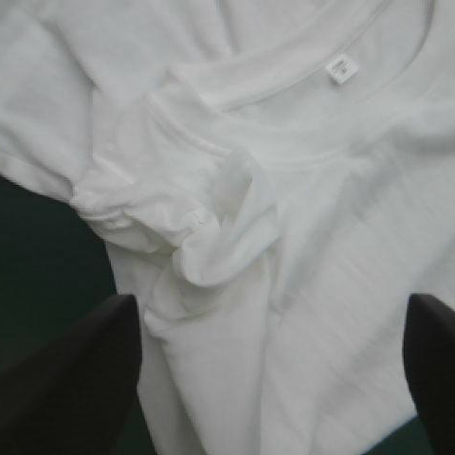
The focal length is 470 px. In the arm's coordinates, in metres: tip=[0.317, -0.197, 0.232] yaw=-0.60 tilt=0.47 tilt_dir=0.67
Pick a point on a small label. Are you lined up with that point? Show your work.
Small label: at (342, 66)
Going straight down, the gripper lands at: (239, 286)
Offset right in the picture ~ 0.062 m
Offset up in the picture ~ 0.121 m
Picture right, in the arm's axes = (cos(yaw), sin(yaw)) = (cos(-0.60), sin(-0.60)) = (0.825, -0.565)
Picture up, in the arm's axes = (-sin(yaw), cos(yaw)) = (0.565, 0.825)
Move = offset right * picture right + offset up * picture up = 0.062 * (0.825, -0.565) + 0.121 * (0.565, 0.825) = (0.120, 0.065) m
Goal = tip + move = (0.317, -0.197) + (0.120, 0.065) = (0.437, -0.132) m
Length of the move = sqrt(0.120**2 + 0.065**2) = 0.136 m
Lined up (within 0.02 m)? 0.136 >= 0.02, so no
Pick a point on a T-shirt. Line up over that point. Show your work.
T-shirt: at (336, 168)
Going straight down, the gripper lands at: (239, 286)
Offset right in the picture ~ 0.057 m
Offset up in the picture ~ 0.063 m
Picture right, in the arm's axes = (cos(yaw), sin(yaw)) = (cos(-0.60), sin(-0.60)) = (0.825, -0.565)
Picture up, in the arm's axes = (-sin(yaw), cos(yaw)) = (0.565, 0.825)
Move = offset right * picture right + offset up * picture up = 0.057 * (0.825, -0.565) + 0.063 * (0.565, 0.825) = (0.083, 0.020) m
Goal = tip + move = (0.317, -0.197) + (0.083, 0.020) = (0.400, -0.177) m
Length of the move = sqrt(0.083**2 + 0.020**2) = 0.085 m
Lined up before moving (within 0.02 m)? 0.085 >= 0.02, so no
